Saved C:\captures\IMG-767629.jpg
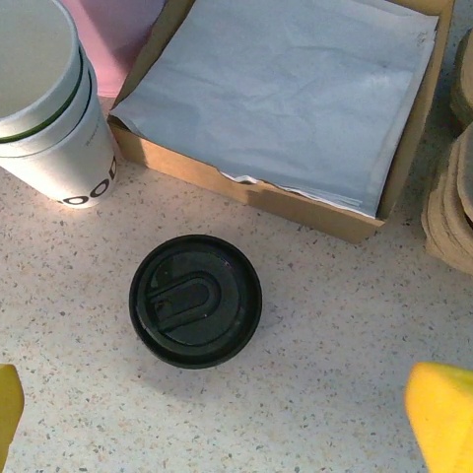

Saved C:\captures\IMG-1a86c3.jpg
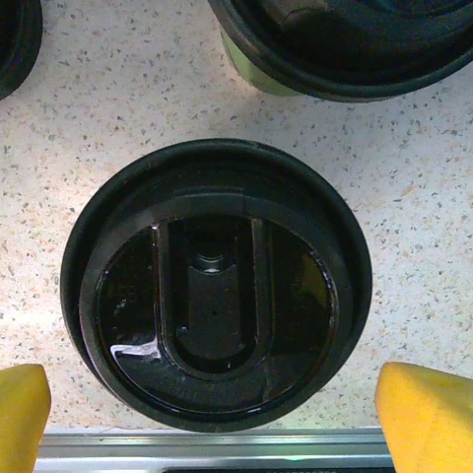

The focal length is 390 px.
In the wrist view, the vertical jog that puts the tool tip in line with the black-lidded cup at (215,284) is 2.0 cm up.
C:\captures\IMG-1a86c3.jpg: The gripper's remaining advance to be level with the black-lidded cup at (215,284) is 1.3 cm.
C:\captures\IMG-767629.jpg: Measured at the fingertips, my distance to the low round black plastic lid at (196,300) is 15.6 cm.
